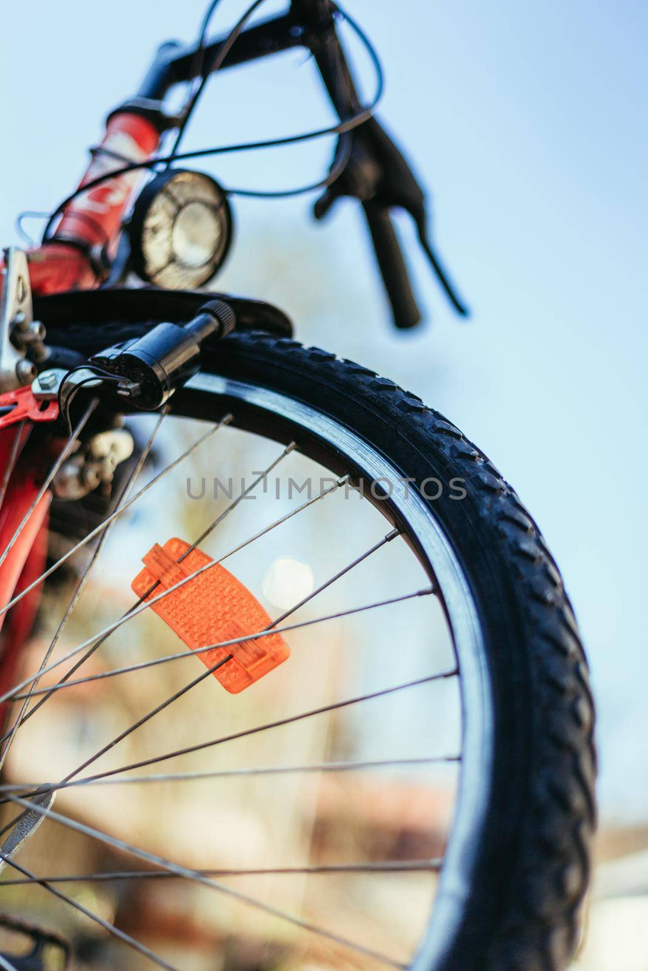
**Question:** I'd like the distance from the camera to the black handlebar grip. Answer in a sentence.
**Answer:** The estimated depth of the black handlebar grip from the camera is 71 centimetres.

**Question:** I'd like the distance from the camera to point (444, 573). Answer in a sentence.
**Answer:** The estimated depth of point (444, 573) from the camera is 40 centimetres.

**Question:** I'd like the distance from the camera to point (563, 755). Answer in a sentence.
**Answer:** The estimated depth of point (563, 755) from the camera is 34 centimetres.

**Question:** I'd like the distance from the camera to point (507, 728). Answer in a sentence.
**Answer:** The estimated depth of point (507, 728) from the camera is 35 centimetres.

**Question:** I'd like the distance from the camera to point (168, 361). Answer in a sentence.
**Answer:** The estimated depth of point (168, 361) from the camera is 49 centimetres.

